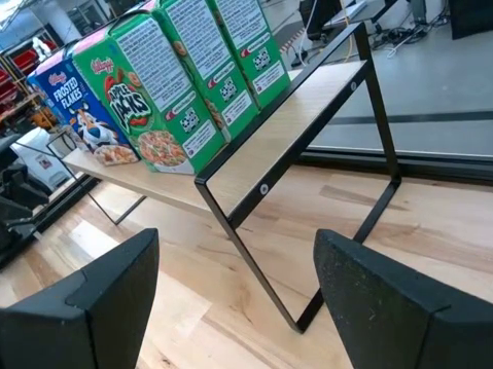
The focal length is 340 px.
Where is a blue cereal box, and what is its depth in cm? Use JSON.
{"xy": [56, 81], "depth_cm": 33.8}
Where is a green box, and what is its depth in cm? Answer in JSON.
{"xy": [184, 15], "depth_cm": 24.4}
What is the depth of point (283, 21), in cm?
370.8
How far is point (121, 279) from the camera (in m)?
0.074
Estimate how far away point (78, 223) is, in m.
0.682
